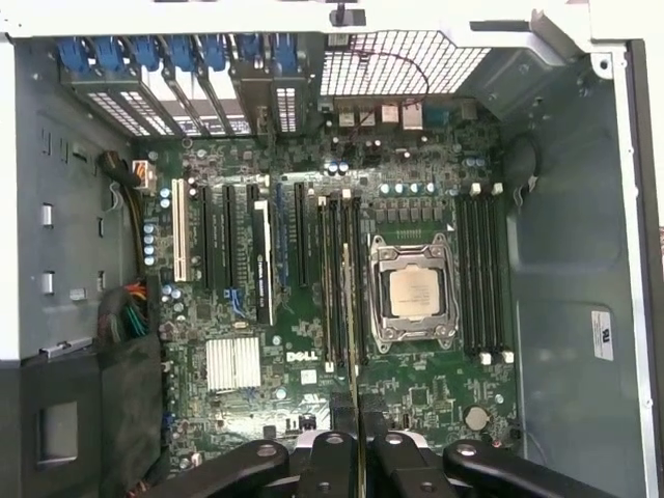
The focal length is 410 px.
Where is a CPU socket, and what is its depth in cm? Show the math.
Location: (411, 280)
Edge pixels: (409, 245), (416, 339)
Apparent size = sqrt((416 - 409)^2 + (339 - 245)^2) = 94 px
Physical size ≈ 8.3 cm
Distance = focal length * physical size / apparent size = 410 * 8.3 / 94 = 36.2 cm
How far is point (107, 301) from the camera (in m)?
0.28
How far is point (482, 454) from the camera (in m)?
0.10
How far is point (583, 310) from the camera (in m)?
0.28
